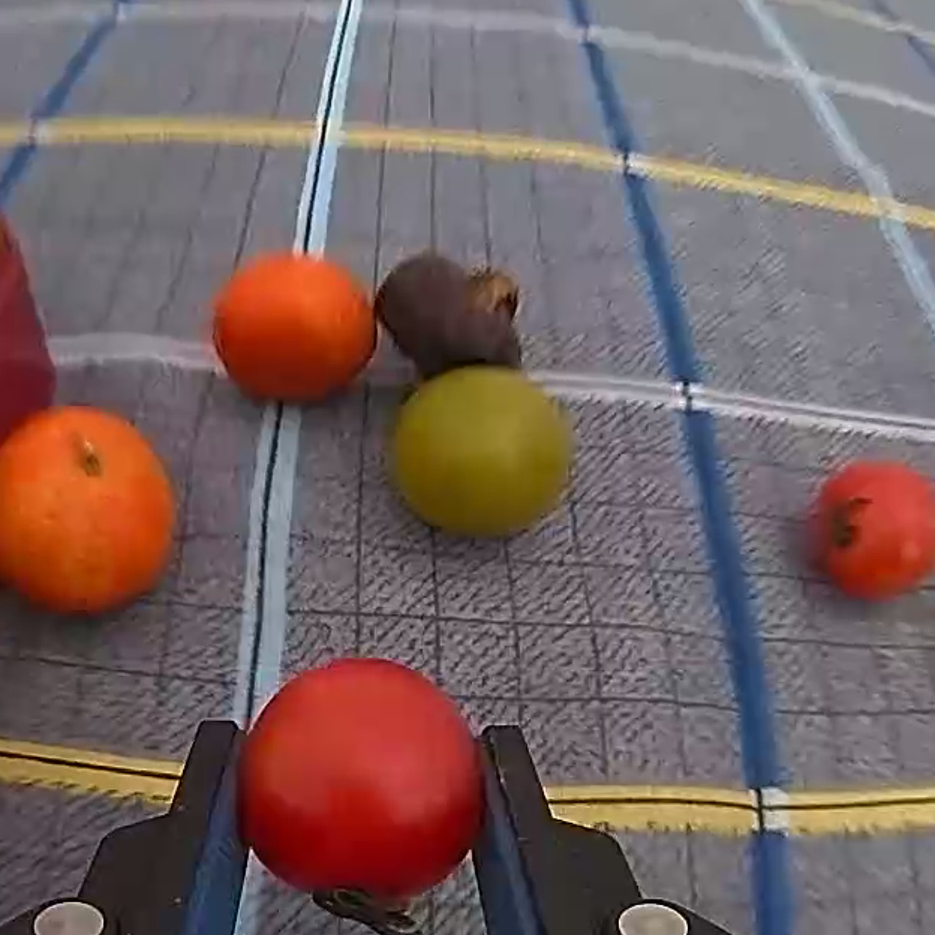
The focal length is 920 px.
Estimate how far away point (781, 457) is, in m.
0.217
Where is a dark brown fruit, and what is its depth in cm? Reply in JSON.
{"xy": [445, 316], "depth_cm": 19.7}
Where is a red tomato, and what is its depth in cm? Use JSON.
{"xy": [363, 769], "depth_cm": 10.1}
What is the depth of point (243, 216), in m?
0.265
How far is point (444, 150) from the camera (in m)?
0.289
